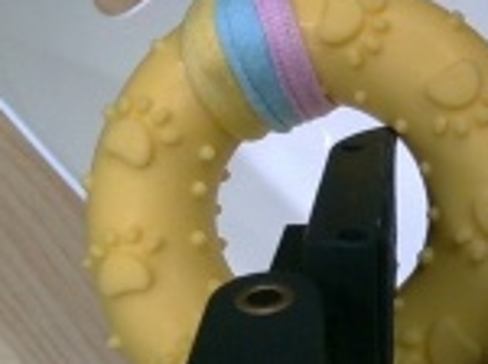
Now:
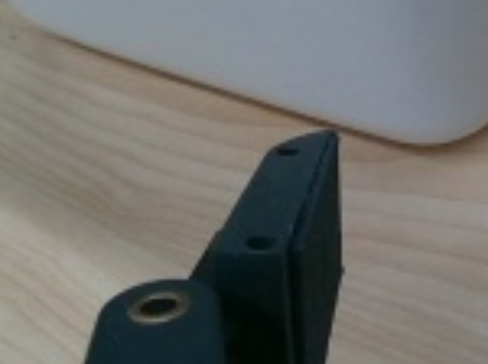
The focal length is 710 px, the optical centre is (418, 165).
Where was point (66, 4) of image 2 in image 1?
hidden
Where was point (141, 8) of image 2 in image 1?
out of view
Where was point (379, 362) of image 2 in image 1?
out of view
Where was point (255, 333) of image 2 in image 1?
on the gripper
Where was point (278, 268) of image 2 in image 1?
on the gripper
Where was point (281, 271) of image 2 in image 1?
on the gripper
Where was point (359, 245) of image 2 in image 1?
out of view
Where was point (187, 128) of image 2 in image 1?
out of view
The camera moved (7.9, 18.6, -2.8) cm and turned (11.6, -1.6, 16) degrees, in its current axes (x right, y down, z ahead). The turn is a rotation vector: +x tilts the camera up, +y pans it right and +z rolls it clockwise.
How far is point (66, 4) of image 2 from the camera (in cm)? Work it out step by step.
In image 1: hidden, so can't triangulate
Depth ~ 27.6 cm
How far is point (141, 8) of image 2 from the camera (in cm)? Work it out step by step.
In image 1: out of view, so can't triangulate
Depth ~ 25.3 cm
